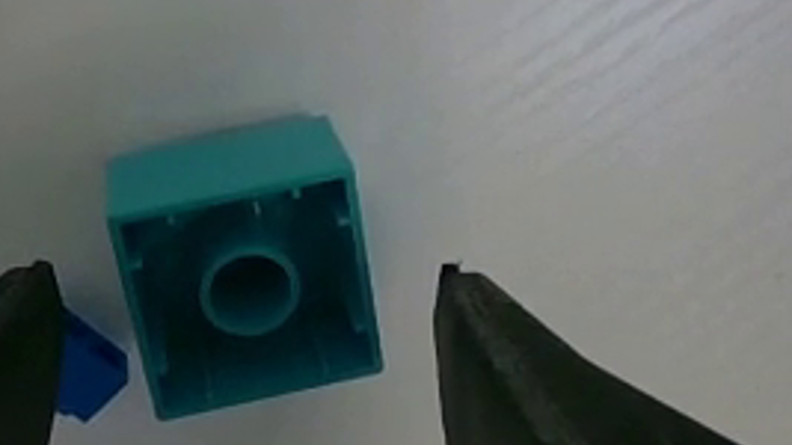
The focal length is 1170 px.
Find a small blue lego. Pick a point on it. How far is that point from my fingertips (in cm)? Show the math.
Where the fingertips would meet: pixel (243, 291), depth ≈ 14.9 cm
Small blue lego: pixel (93, 360), depth ≈ 17.0 cm
Ahead = object depth - fingertip depth = 17.0 - 14.9 = 2.1 cm
Right of the fingertips ≈ -2.3 cm
Down from the fingertips ≈ 1.3 cm
Total distance = √(ahead² + right² + down²) = √(2.1² + (-2.3)² + 1.3²) = 3.4 cm
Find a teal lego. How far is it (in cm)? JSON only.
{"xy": [244, 268], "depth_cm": 15.6}
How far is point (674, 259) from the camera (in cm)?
18.5
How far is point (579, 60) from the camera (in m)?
0.170
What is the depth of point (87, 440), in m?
0.182
